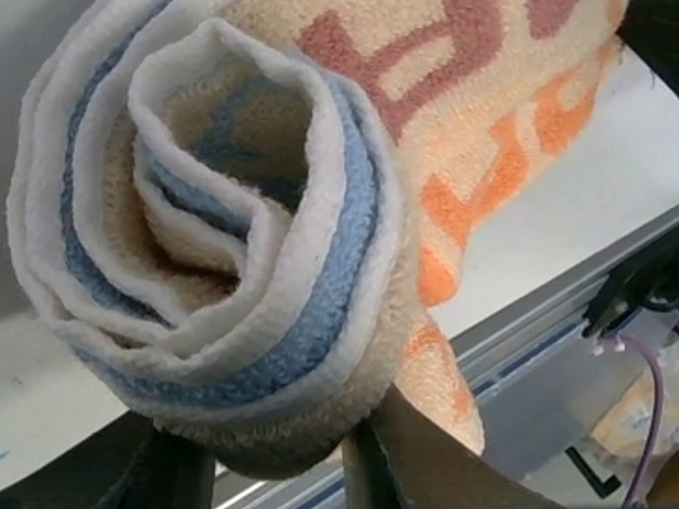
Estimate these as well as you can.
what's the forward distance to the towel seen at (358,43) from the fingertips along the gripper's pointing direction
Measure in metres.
0.024 metres or so.
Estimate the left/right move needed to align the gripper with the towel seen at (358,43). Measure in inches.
About 0.6 inches right, I think.
